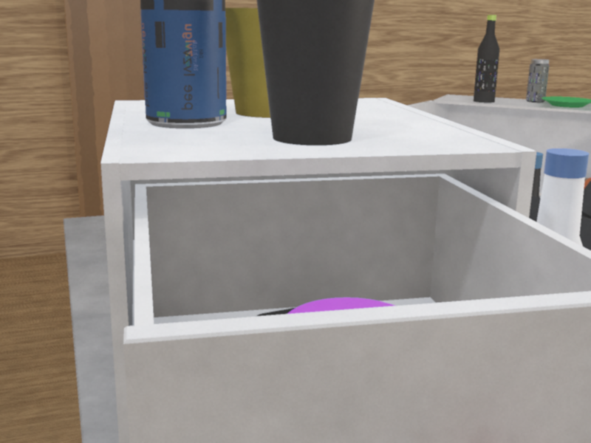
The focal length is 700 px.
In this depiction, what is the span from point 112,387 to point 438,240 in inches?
15.96

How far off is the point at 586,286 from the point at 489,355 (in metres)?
0.163

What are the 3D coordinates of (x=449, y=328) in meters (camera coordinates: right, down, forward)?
(0.055, 0.038, 0.248)

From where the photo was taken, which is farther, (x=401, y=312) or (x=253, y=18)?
(x=253, y=18)

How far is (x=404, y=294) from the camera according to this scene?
600mm

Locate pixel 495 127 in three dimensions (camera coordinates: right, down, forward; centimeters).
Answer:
(76.9, -36.3, 269.0)

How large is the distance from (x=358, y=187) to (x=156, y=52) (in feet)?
0.623

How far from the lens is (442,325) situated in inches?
9.72

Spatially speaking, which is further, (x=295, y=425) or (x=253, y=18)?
(x=253, y=18)

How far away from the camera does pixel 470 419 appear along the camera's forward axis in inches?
10.28

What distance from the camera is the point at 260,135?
0.526 m

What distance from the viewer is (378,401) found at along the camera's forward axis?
250 millimetres

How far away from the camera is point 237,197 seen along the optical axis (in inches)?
21.42

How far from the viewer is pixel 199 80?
1.766 feet

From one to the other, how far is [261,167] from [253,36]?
189 mm

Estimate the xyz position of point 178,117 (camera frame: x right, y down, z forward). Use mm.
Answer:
(-91, -81, 543)

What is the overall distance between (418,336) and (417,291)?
1.187ft

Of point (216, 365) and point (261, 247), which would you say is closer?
point (216, 365)

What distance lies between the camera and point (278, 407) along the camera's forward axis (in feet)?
0.794

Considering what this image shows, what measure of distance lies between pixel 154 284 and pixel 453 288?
0.779 ft

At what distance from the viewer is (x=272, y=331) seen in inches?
9.19
